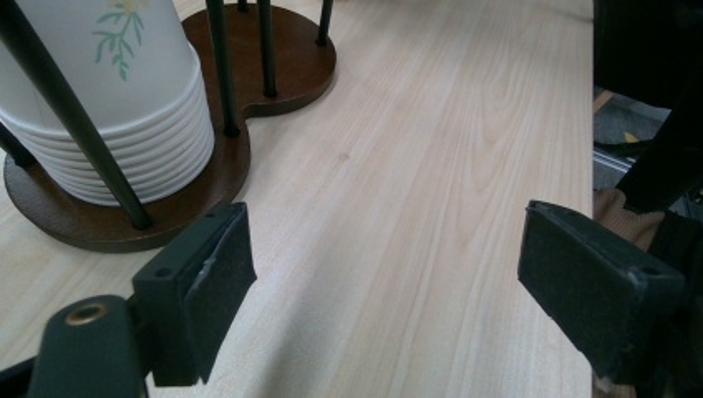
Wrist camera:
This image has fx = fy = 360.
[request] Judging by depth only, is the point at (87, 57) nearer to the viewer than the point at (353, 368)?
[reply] Yes.
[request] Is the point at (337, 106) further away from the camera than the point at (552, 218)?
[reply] Yes.
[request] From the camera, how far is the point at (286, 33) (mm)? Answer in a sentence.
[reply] The distance between the camera and the point at (286, 33) comes out to 248 millimetres.
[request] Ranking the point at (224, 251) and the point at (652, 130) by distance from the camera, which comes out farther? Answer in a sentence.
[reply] Given the point at (224, 251) and the point at (652, 130), the farther one from the lens is the point at (652, 130).
